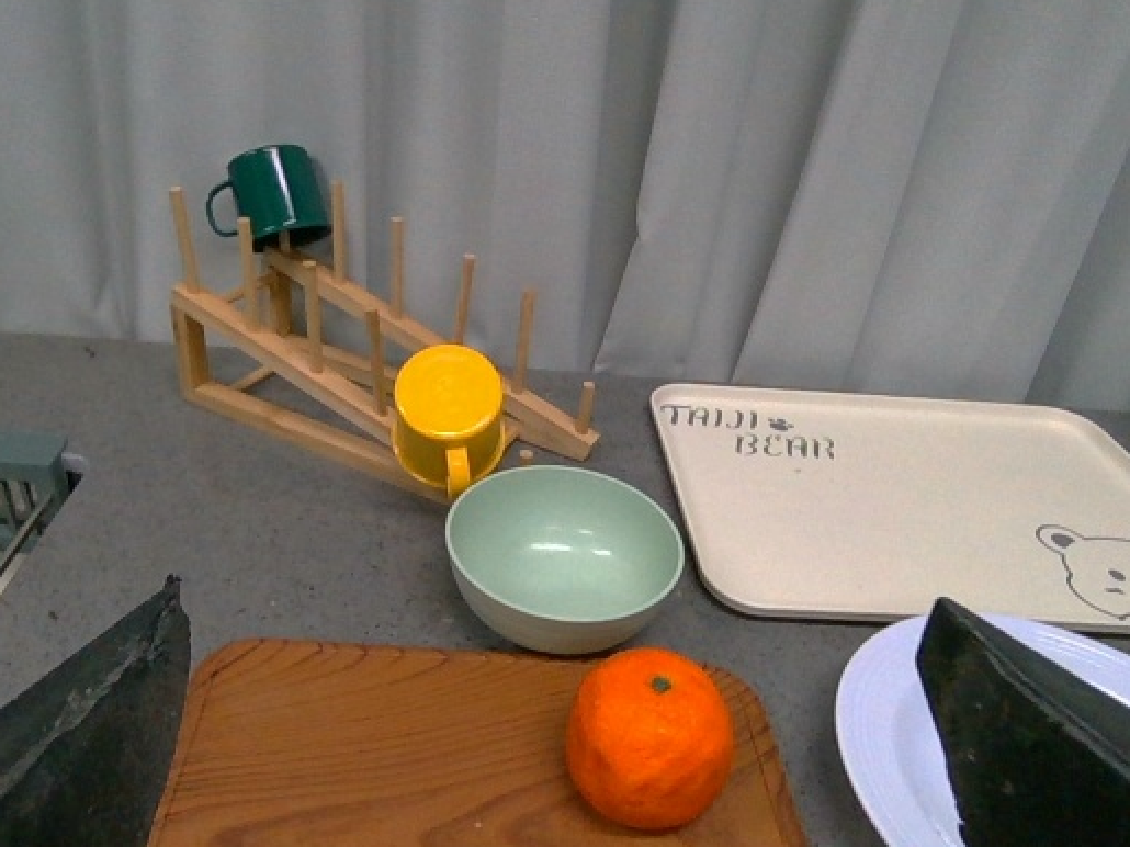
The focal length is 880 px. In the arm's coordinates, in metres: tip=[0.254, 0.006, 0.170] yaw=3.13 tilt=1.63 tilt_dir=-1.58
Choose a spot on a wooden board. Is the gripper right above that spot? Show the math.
Wooden board: pixel (380, 802)
Spot straight below the gripper: below the picture
Offset right in the picture ≈ -0.042 m
Offset up in the picture ≈ 0.212 m
Picture right, in the arm's axes = (cos(yaw), sin(yaw)) = (cos(3.13), sin(3.13)) = (-1.000, 0.012)
Picture up, in the arm's axes = (-sin(yaw), cos(yaw)) = (-0.012, -1.000)
Move = offset right × picture right + offset up × picture up = -0.042 × (-1.000, 0.012) + 0.212 × (-0.012, -1.000) = (0.039, -0.213) m
Target = tip + move = (0.254, 0.006) + (0.039, -0.213) = (0.293, -0.207) m
Distance to move = √(0.039² + (-0.213)²) = 0.217 m
Lined up (within 0.02 m)? 0.217 ≥ 0.02, so no
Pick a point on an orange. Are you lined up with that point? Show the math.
Orange: pixel (650, 740)
Spot straight below the gripper: below the picture
Offset right in the picture ≈ 0.074 m
Offset up in the picture ≈ 0.193 m
Picture right, in the arm's axes = (cos(yaw), sin(yaw)) = (cos(3.13), sin(3.13)) = (-1.000, 0.012)
Picture up, in the arm's axes = (-sin(yaw), cos(yaw)) = (-0.012, -1.000)
Move = offset right × picture right + offset up × picture up = 0.074 × (-1.000, 0.012) + 0.193 × (-0.012, -1.000) = (-0.076, -0.192) m
Target = tip + move = (0.254, 0.006) + (-0.076, -0.192) = (0.178, -0.186) m
Distance to move = √((-0.076)² + (-0.192)²) = 0.206 m
Lined up (within 0.02 m)? 0.206 ≥ 0.02, so no
